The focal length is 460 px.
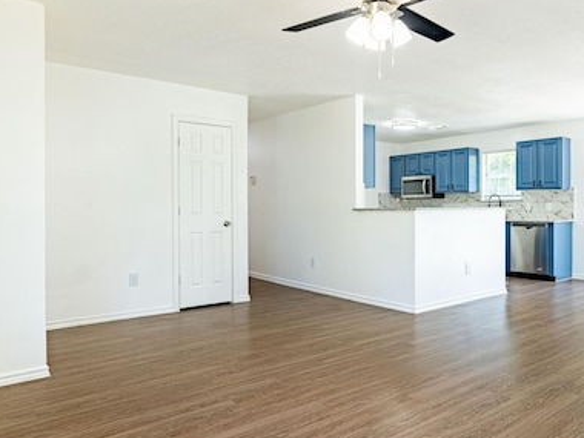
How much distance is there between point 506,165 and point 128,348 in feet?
21.6

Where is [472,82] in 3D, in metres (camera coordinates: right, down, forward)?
(1.93, -1.46, 4.63)

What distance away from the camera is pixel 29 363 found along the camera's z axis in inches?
131

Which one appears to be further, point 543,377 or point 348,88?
point 348,88

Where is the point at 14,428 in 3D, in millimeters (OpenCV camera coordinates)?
(-1397, 1077, 2592)

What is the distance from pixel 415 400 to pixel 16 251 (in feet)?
8.96

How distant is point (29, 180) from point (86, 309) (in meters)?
1.82

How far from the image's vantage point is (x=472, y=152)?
7.78 metres

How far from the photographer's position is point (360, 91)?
206 inches

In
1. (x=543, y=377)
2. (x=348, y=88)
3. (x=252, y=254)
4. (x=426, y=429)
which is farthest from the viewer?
(x=252, y=254)

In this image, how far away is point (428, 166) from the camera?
8473 mm

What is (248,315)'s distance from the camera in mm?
4901

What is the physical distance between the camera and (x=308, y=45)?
3800 mm

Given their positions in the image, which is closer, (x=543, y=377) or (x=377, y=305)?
(x=543, y=377)

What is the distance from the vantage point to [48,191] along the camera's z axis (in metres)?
4.59

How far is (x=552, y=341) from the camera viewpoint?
11.5 ft

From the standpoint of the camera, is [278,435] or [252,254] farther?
[252,254]

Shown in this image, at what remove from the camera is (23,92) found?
3311mm

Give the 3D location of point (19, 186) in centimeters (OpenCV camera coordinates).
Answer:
(-174, -21, 330)

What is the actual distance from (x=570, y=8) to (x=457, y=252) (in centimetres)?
294

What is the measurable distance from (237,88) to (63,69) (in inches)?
63.8

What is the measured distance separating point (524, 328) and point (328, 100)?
3.51 m

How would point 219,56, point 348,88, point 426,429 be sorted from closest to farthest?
point 426,429
point 219,56
point 348,88
